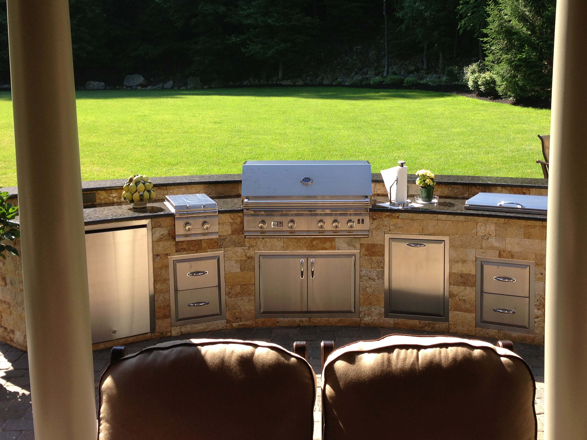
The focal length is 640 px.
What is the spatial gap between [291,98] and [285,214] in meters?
21.0

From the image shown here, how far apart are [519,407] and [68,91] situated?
1967 mm

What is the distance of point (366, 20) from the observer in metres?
39.1

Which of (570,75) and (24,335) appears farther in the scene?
(24,335)

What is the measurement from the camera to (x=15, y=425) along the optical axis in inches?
165

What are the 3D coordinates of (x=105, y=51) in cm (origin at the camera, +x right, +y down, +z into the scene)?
(-1058, -949, 3642)

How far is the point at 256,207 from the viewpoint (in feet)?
18.6

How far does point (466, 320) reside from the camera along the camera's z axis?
5.67 m

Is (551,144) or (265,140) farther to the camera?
(265,140)

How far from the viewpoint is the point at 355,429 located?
7.53ft

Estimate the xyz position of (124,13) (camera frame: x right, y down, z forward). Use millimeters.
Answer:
(-10338, -12617, 39415)

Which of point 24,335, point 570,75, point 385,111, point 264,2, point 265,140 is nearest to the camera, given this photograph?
point 570,75

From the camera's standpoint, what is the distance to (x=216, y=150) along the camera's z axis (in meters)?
16.1

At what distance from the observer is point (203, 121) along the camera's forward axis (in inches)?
814

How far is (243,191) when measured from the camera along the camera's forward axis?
18.5 feet

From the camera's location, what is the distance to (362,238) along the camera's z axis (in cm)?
577

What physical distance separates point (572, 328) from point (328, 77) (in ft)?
112

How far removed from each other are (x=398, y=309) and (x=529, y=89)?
17.6 m

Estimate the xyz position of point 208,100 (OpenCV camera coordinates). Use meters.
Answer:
(-3.51, -4.95, 26.46)

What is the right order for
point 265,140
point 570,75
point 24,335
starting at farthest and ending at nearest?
point 265,140
point 24,335
point 570,75

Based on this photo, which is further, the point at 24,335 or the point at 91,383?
the point at 24,335

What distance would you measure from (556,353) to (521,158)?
42.6 ft

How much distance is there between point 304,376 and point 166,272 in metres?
3.54
